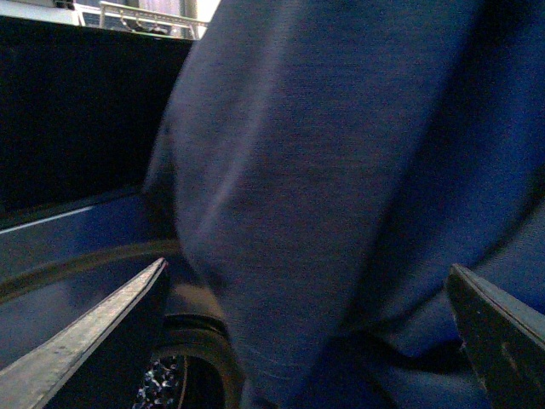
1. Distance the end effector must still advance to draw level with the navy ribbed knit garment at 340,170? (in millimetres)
5 millimetres
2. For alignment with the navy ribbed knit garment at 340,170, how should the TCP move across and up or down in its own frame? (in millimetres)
8 millimetres to the right, 30 millimetres up
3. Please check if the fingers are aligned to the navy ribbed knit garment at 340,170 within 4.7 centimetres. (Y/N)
Y
